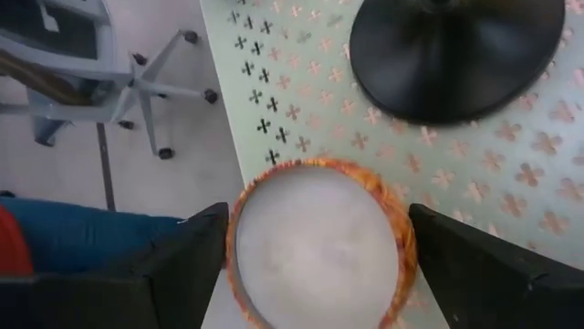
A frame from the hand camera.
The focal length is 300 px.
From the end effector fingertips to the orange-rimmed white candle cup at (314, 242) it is 2.8 cm.
